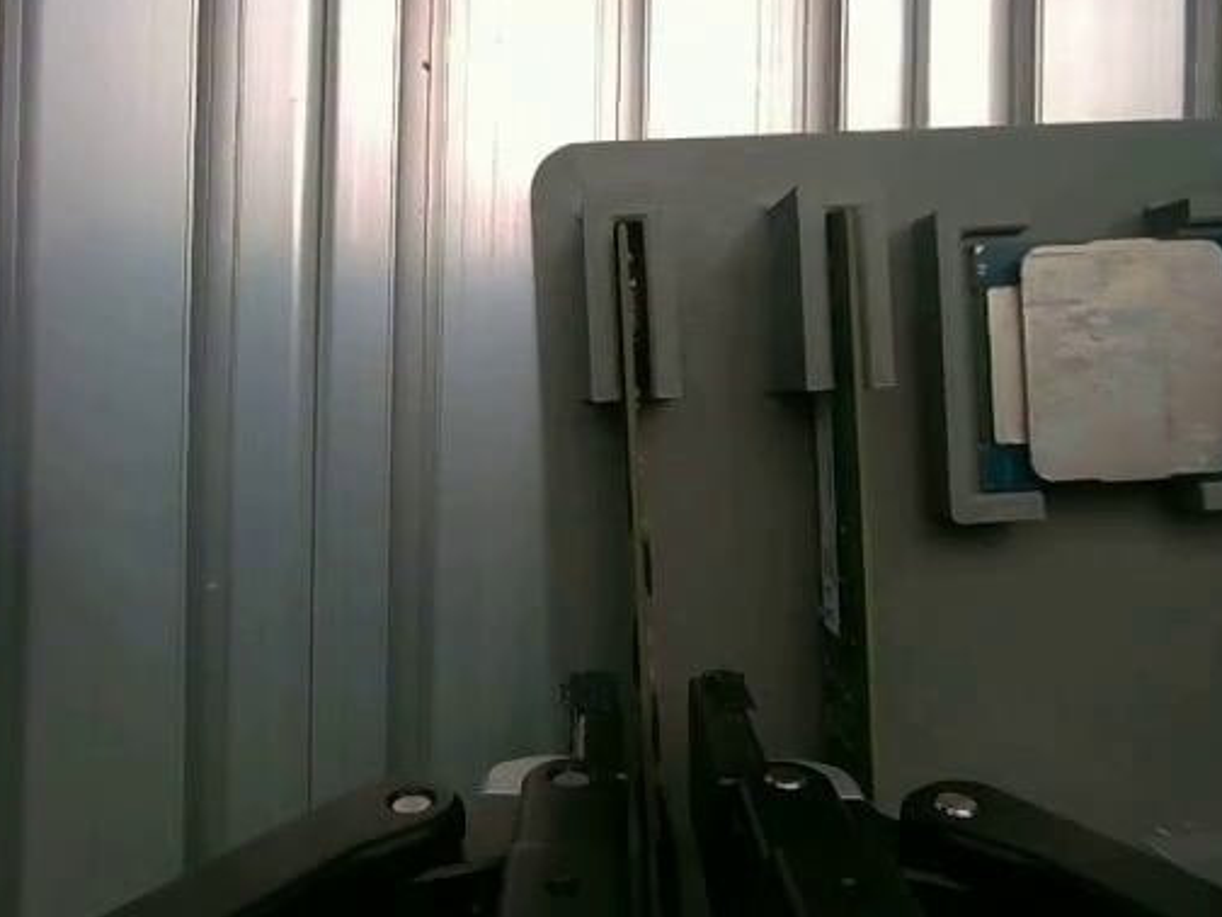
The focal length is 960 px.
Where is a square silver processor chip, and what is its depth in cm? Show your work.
Pixel: (1135, 362)
Edges: (1132, 240), (1141, 480)
Apparent size = sqrt((1141 - 1132)^2 + (480 - 240)^2) = 240 px
Actual size: about 4.3 cm
Depth = focal length * actual size / apparent size = 960 * 4.3 / 240 = 17.2 cm
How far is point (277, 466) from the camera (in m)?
0.19
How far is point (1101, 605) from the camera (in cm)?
18.4
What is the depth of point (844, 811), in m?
0.10
